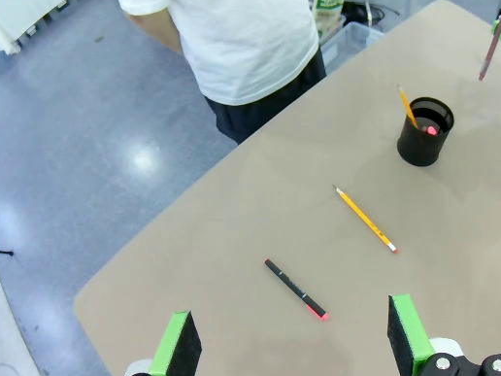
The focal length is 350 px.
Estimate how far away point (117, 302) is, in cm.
56.6
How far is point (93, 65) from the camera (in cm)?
222.9
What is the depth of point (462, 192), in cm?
58.8
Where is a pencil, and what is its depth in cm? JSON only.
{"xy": [365, 220], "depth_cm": 58.2}
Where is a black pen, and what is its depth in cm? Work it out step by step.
Location: (295, 289)
Edges: (267, 259), (325, 318)
Span in pixels = sqrt((325 - 267)**2 + (318 - 259)**2) = 83 px
Real span ~ 13.2 cm
Depth = focal length * real span / span in pixels = 350 * 13.2 / 83 = 55.7 cm
